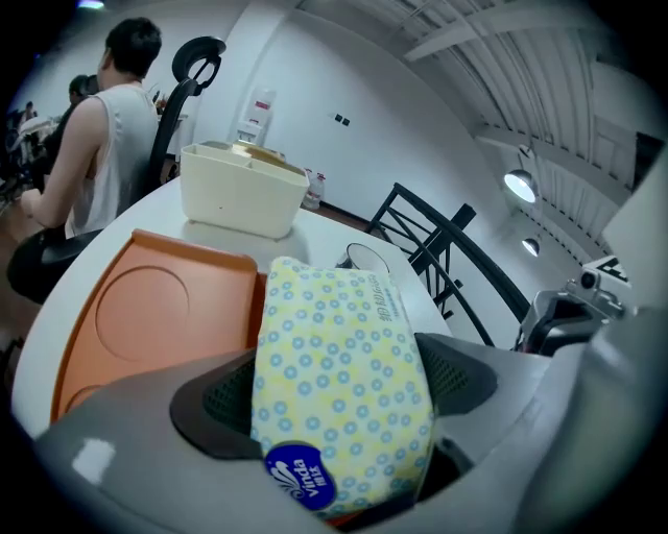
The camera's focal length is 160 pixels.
the surface at 281,324 range from camera - 7 centimetres
depth offset the surface at 300,155 relative to the surface at 461,356 - 197 centimetres
range to the surface at 358,397 - 6 centimetres
distance camera to the surface at 307,364 - 7 centimetres
